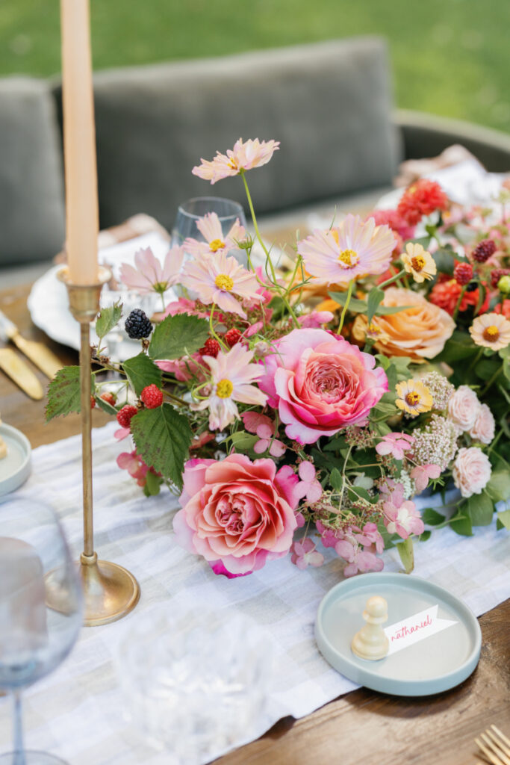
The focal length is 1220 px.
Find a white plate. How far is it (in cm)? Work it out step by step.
Location: (57, 299)
Edges: (39, 326), (167, 246)
Span in the image = sqrt((167 - 39)^2 + (326 - 246)^2) = 151 px
Physical span ≈ 16.0 cm
Distance from the camera = focal length * physical span / span in the image = 1220 * 16.0 / 151 = 129.3 cm
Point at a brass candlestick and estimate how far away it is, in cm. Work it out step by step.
Location: (95, 572)
Edges: (67, 269), (107, 621)
Span in the image = sqrt((107 - 67)^2 + (621 - 269)^2) = 354 px
Physical span ≈ 26.1 cm
Distance from the camera = focal length * physical span / span in the image = 1220 * 26.1 / 354 = 89.9 cm
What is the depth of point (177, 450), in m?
0.917
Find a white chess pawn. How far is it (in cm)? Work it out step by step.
Location: (372, 631)
Edges: (368, 659), (378, 595)
Span in the image = sqrt((378 - 368)^2 + (659 - 595)^2) = 65 px
Physical span ≈ 4.6 cm
Distance from the camera = focal length * physical span / span in the image = 1220 * 4.6 / 65 = 86.3 cm
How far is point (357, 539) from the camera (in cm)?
91.7
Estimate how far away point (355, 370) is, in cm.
90.1
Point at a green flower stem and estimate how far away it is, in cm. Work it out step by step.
Location: (265, 251)
Edges: (240, 171), (296, 326)
Span in the image = sqrt((296 - 240)^2 + (326 - 171)^2) = 165 px
Physical span ≈ 12.7 cm
Distance from the camera = focal length * physical span / span in the image = 1220 * 12.7 / 165 = 93.9 cm
